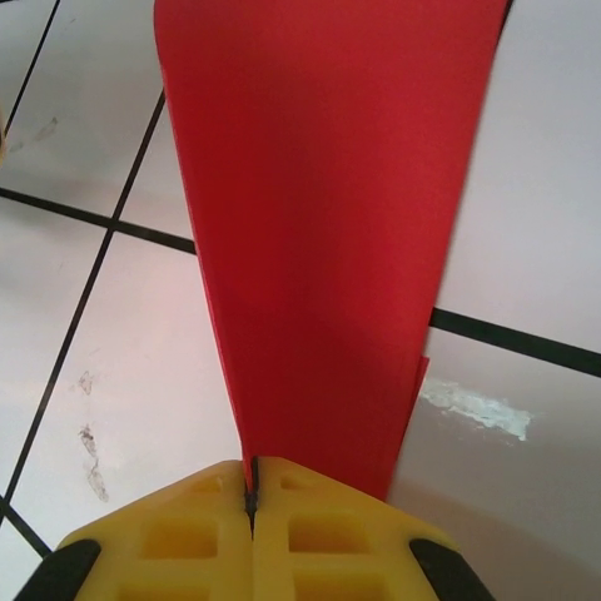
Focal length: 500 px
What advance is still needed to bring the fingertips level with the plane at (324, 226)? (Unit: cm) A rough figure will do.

Approx. 4cm.

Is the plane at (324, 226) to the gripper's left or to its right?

Right!

